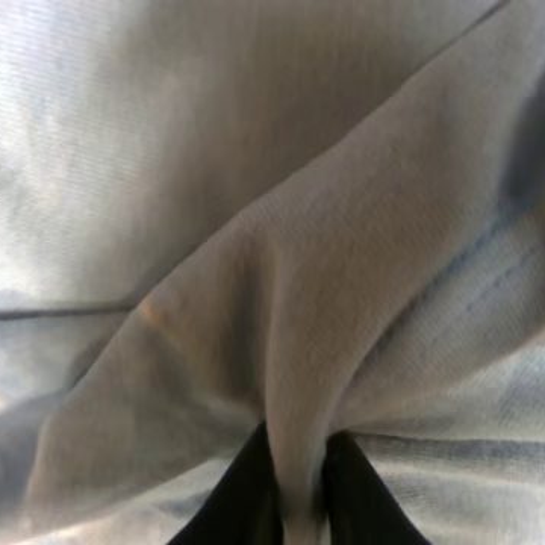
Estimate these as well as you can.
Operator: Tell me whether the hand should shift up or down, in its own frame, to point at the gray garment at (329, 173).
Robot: up
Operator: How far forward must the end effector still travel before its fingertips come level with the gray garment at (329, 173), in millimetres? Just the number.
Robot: 10
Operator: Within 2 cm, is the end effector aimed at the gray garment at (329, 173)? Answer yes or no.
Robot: no
